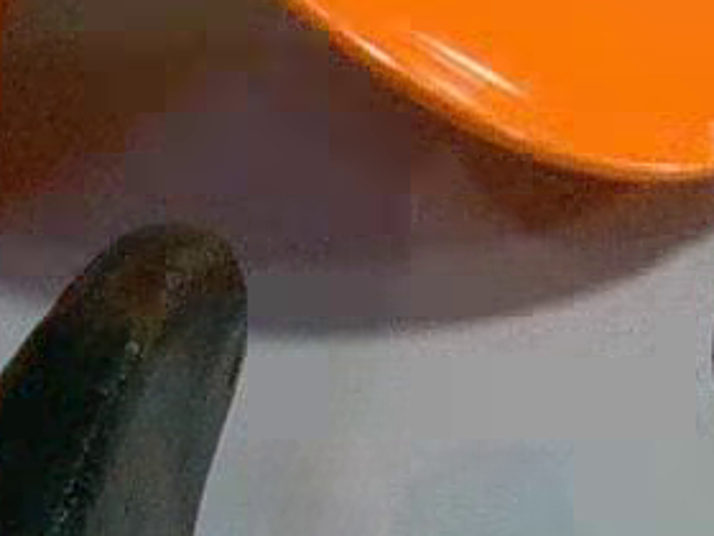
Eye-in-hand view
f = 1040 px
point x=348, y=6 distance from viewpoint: 15.1 cm
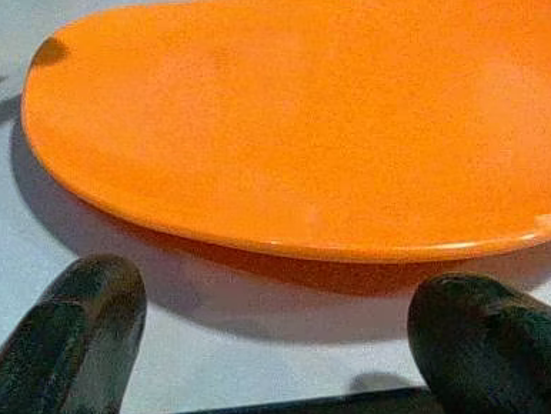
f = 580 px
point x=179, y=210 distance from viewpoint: 14.5 cm
